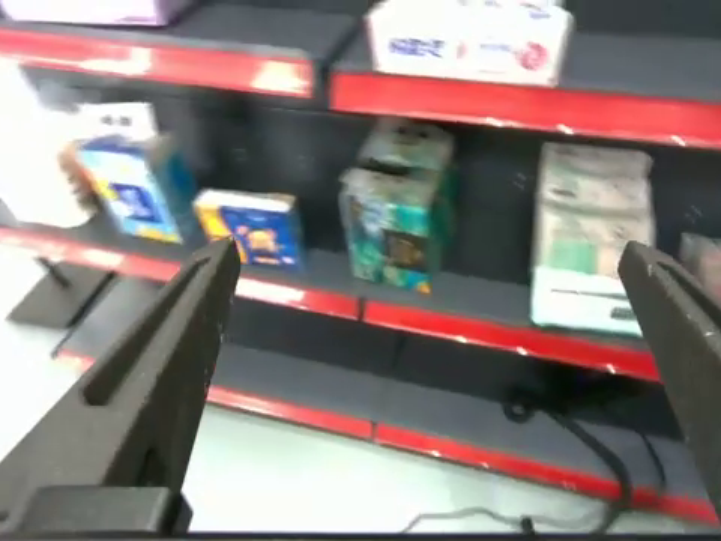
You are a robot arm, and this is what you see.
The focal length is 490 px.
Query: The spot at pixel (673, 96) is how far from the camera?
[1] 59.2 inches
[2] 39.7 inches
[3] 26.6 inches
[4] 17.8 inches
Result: 4
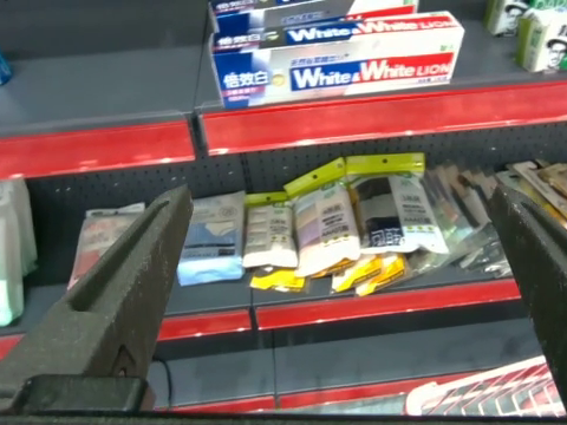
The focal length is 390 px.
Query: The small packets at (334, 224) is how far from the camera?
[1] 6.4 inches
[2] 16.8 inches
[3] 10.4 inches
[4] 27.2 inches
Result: 4
